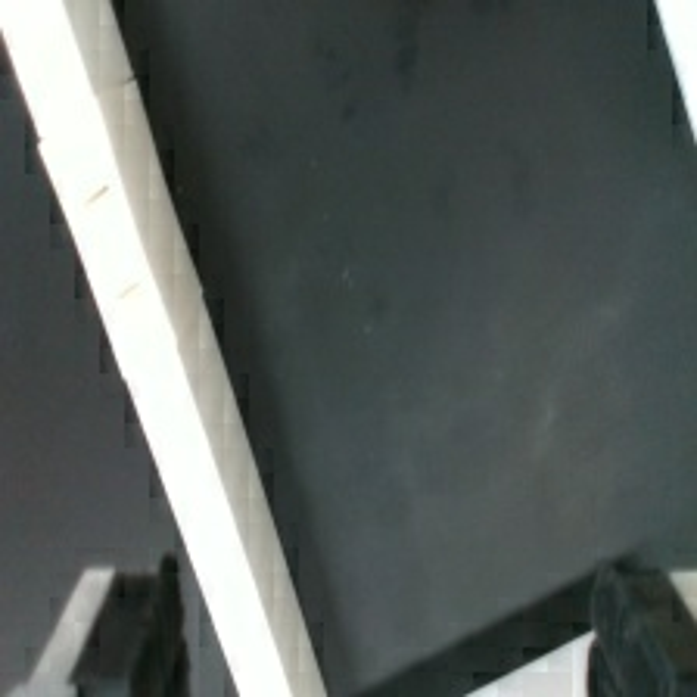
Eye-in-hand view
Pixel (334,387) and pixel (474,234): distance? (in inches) Just about 3 inches.
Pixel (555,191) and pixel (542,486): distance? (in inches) It comes to 3 inches.
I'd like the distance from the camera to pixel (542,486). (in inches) It's 8 inches away.
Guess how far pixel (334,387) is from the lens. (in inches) It's roughly 8 inches from the lens.
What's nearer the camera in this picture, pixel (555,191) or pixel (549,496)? Looks like pixel (555,191).
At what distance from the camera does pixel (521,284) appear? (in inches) The camera is 8 inches from pixel (521,284).
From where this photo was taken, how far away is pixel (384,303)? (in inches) Its depth is about 8 inches.
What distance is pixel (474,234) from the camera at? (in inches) 8 inches.
